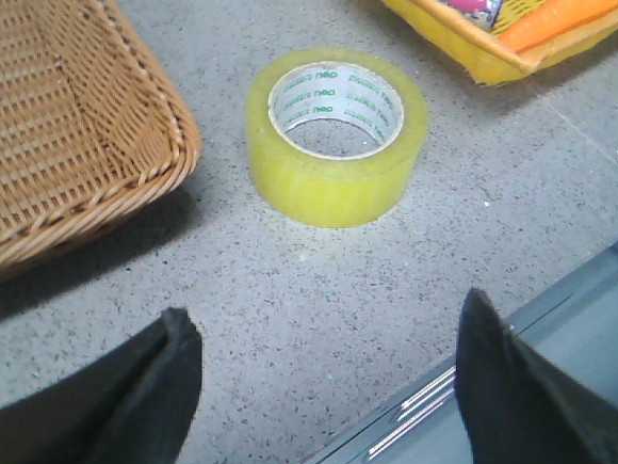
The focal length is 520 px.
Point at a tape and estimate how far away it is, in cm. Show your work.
Position in the image: (339, 84)
Edges: (336, 48), (336, 226)
Size in pixels = 226 - 48 = 178 px
True size: about 11.9 cm
Depth = focal length * true size / size in pixels = 520 * 11.9 / 178 = 34.8 cm
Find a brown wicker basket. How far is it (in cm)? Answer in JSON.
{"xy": [100, 133], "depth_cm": 33.1}
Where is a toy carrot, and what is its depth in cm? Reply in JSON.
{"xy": [555, 16], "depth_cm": 40.1}
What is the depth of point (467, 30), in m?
0.336
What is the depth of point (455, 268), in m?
0.318
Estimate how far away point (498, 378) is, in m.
0.100
